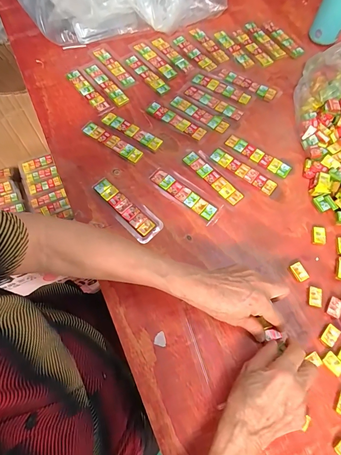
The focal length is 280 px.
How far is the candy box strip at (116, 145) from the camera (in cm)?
48.8
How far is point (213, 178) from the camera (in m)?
0.458
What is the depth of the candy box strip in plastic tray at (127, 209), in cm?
43.7
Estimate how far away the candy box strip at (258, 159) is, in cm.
48.0
